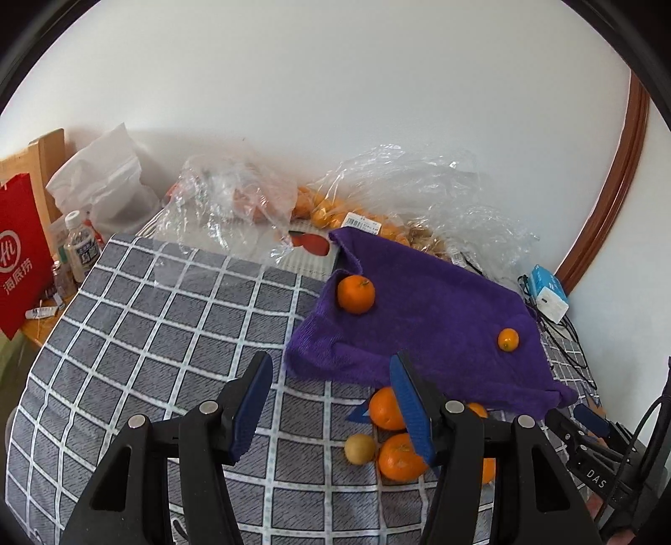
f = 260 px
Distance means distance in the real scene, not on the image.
distance between the point at (261, 359) and the point at (455, 287):
0.346 metres
distance between the point at (453, 157) and the point at (247, 478):
0.439 metres
distance between the point at (364, 311) and the point at (439, 325):
0.107 metres
depth reading for the point at (453, 157):
0.310 metres
distance from camera to the point at (364, 311):
0.269 metres
the point at (261, 359) depth estimate:
0.102 metres
